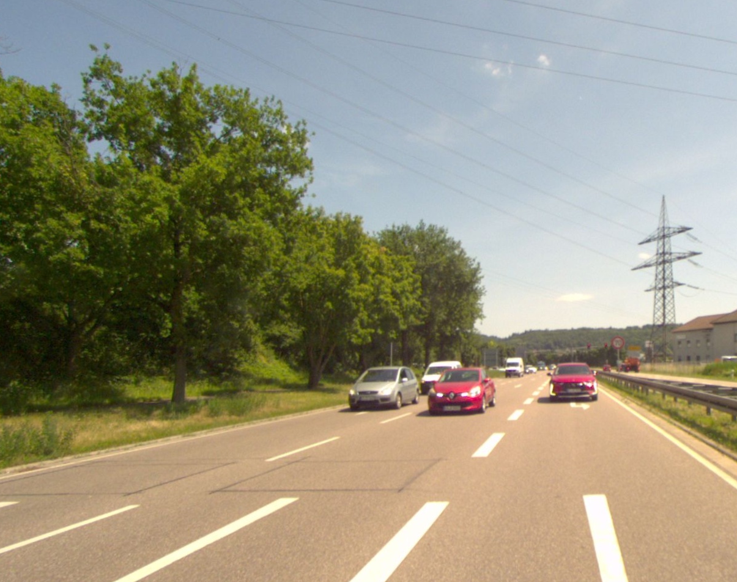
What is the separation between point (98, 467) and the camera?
37.6 ft

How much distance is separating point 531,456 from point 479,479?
1812mm

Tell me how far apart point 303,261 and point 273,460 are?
1183 cm

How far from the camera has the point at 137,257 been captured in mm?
18663

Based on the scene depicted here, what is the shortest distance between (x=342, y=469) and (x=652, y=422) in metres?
7.90

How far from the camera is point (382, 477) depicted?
8.42 m

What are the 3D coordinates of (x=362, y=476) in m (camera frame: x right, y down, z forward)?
(-0.04, 2.82, 8.57)

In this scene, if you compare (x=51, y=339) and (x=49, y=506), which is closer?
(x=49, y=506)

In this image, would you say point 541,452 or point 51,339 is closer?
point 541,452

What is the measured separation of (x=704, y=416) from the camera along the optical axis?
12002 mm

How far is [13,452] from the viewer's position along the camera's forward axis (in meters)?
11.1

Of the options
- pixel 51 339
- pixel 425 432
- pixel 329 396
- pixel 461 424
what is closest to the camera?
pixel 425 432

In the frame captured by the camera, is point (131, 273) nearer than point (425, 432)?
No

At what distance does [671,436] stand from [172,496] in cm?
881

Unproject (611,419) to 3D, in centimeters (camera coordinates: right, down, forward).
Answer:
(645, 337, 1357)

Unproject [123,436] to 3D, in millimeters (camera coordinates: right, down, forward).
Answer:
(-5276, 3405, 14419)

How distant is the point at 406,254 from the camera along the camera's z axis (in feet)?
153

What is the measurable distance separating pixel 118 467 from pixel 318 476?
441 cm

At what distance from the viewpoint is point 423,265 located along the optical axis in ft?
150

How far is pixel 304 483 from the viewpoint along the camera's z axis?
8417 mm

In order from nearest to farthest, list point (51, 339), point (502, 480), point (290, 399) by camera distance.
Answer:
point (502, 480)
point (290, 399)
point (51, 339)

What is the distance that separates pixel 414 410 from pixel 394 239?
29566 mm

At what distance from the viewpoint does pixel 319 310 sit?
1203 inches
